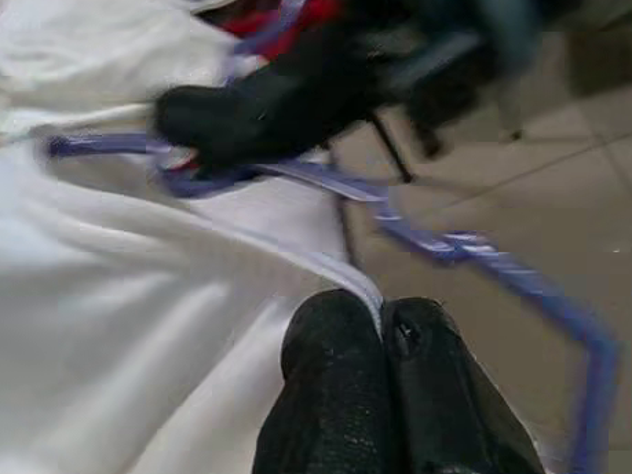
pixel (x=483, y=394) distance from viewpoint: 6.5 cm
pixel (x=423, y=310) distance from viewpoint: 8.3 cm
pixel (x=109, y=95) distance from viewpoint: 40.6 cm
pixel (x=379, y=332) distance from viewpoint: 8.3 cm
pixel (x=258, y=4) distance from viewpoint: 46.4 cm
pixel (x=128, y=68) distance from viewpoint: 39.1 cm
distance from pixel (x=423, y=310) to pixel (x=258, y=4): 43.4 cm
